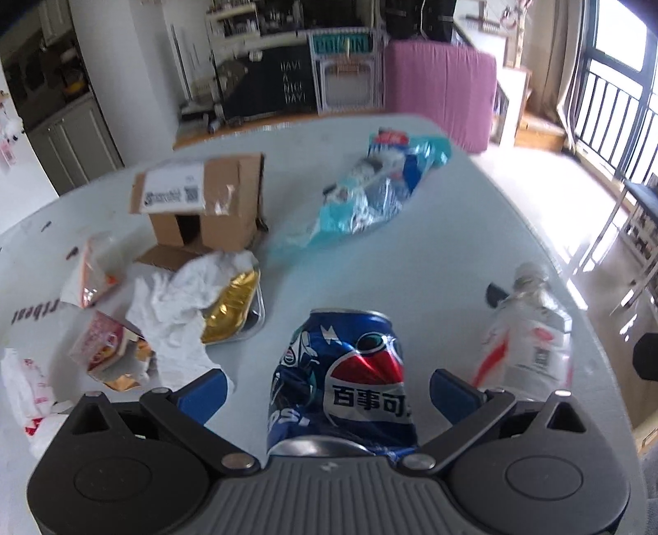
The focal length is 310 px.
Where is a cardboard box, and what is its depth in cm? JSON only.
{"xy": [202, 207], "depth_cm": 22.4}
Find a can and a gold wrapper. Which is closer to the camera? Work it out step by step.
Can: at (337, 396), depth ~ 12.2 cm
Gold wrapper: at (227, 316), depth ~ 20.0 cm
Depths: 12.2 < 20.0
Closer: can
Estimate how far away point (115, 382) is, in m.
0.17
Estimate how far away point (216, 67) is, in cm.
142.9
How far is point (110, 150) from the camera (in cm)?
160.2
